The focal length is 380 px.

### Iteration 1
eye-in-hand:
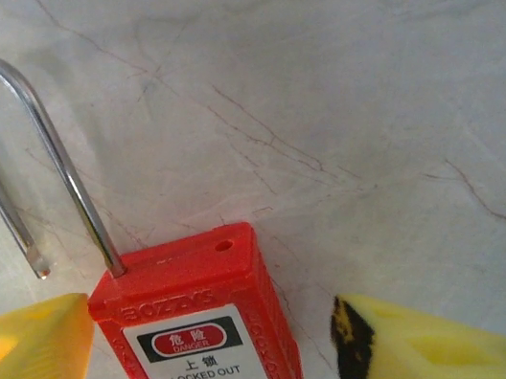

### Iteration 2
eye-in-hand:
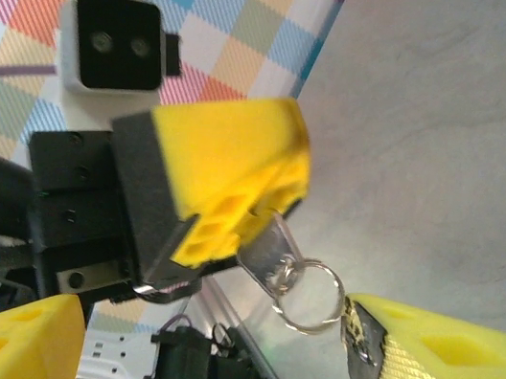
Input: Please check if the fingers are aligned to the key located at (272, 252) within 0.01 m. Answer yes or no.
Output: no
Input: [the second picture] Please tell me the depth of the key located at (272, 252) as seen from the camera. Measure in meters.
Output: 0.121
